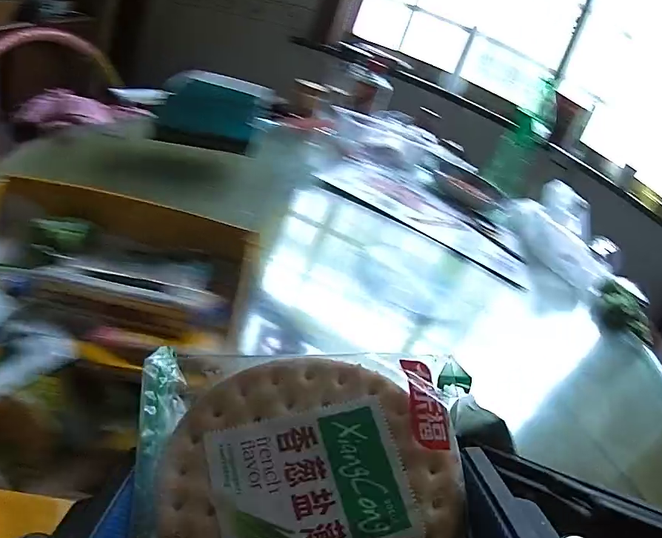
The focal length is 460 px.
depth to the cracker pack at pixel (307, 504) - 8.5 centimetres.
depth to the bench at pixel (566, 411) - 41.2 centimetres.
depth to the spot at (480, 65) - 160.2 centimetres.
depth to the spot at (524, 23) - 147.8 centimetres.
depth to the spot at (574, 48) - 143.2 centimetres.
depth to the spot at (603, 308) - 63.9 centimetres.
